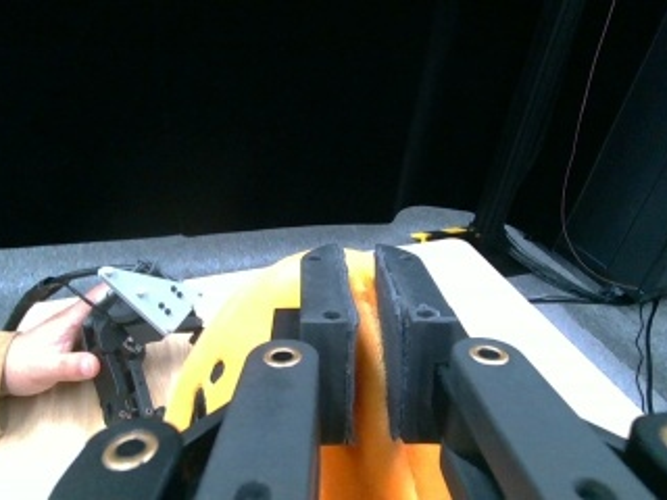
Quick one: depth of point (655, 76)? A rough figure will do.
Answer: 4 feet
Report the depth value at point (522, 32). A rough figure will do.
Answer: 5 feet
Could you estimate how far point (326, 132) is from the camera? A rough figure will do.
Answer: 5 feet
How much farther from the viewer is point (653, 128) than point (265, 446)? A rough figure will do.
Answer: 4 feet
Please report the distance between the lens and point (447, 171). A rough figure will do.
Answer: 5 feet
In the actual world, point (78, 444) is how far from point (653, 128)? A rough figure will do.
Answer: 5 feet
